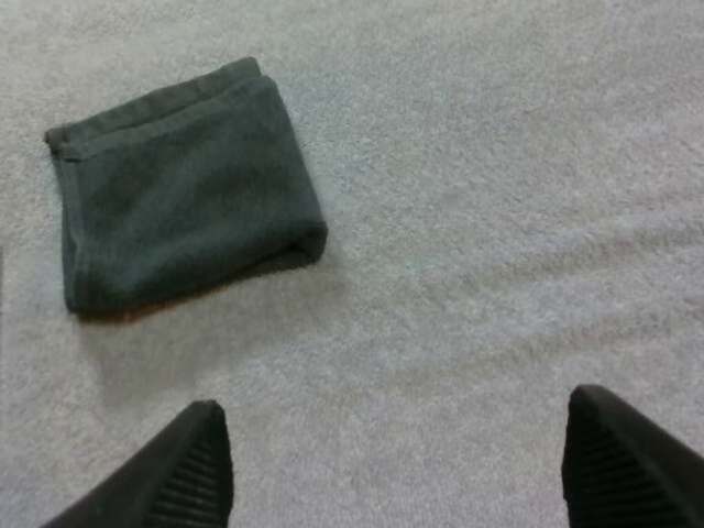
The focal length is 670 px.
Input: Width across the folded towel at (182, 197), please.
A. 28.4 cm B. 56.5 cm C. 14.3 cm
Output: C
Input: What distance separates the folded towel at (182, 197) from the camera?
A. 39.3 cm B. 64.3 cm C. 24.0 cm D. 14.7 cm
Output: A
